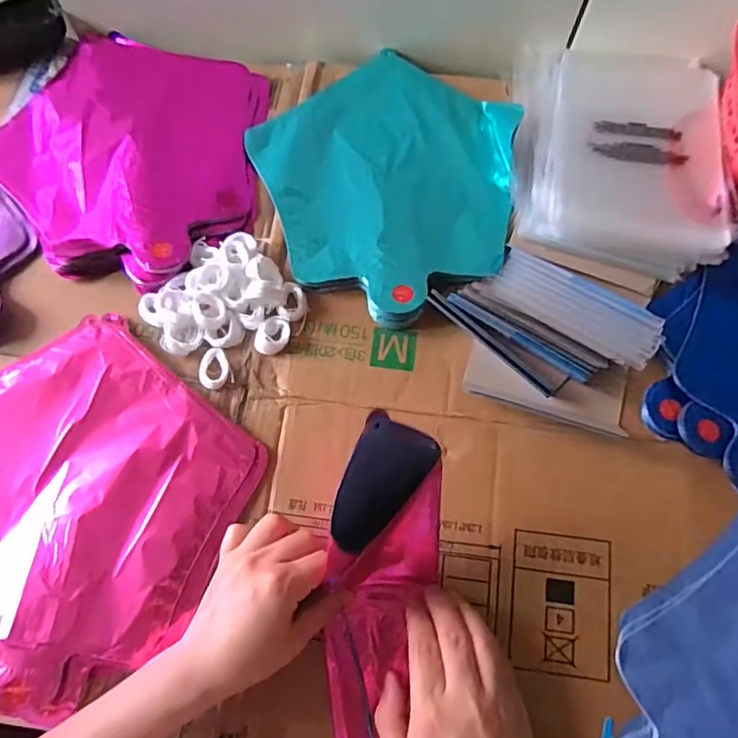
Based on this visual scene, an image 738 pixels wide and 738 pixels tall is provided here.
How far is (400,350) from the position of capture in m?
0.432

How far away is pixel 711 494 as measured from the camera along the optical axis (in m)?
0.394

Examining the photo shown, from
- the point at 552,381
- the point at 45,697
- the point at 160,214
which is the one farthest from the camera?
the point at 160,214

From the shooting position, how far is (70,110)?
508 millimetres

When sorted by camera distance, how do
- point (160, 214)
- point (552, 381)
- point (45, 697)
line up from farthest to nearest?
point (160, 214)
point (552, 381)
point (45, 697)

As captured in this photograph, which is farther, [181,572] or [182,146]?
[182,146]

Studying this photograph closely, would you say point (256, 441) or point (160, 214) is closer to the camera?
point (256, 441)

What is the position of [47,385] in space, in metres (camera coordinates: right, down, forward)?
(-0.240, 0.013, 0.402)

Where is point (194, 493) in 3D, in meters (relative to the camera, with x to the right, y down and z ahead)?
(-0.122, 0.087, 0.374)

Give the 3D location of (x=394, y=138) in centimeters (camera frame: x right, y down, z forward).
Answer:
(2.0, -19.6, 50.5)

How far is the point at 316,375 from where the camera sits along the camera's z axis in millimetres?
423

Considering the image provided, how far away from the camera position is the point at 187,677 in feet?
0.952

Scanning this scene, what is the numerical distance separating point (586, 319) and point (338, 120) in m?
0.276

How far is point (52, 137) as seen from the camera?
49.3 centimetres

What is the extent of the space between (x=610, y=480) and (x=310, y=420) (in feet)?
0.717

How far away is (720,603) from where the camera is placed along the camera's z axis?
365 millimetres

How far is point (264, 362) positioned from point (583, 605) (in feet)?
0.929

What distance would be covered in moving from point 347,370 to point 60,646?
0.269 metres

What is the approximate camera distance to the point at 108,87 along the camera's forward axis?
519 mm

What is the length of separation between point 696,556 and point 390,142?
15.73 inches

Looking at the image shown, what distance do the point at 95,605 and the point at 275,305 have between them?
248 millimetres

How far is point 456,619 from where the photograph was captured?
33.5 cm

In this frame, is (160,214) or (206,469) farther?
(160,214)
